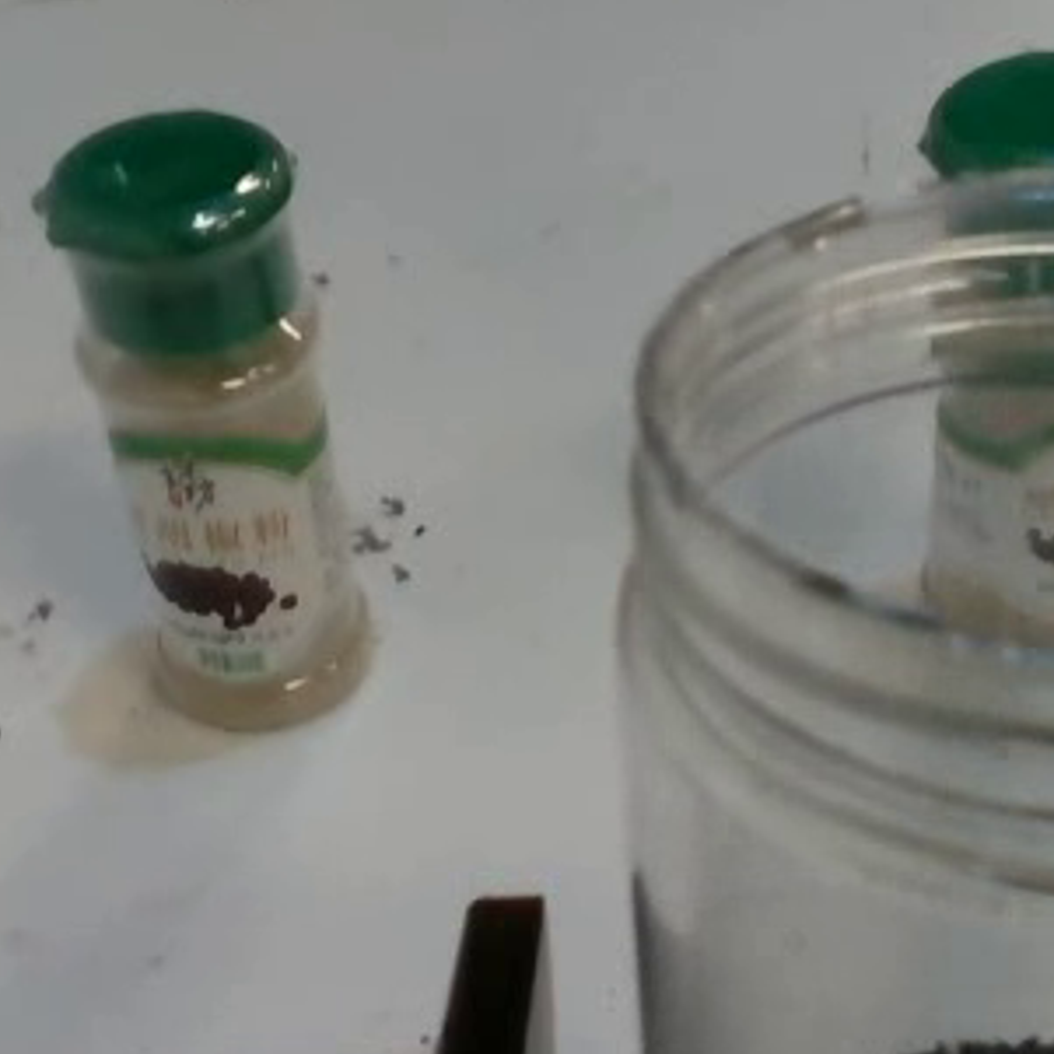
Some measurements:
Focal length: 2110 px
Query: Where along the depth axis is the jar at pixel (169,208), counting from the camera? In centimeters, please. Round it. Leave out the unit.
Result: 31
Query: Give me the width of the jar at pixel (169,208), please. In centimeters, please. Round it. Leave out the unit.
Result: 3
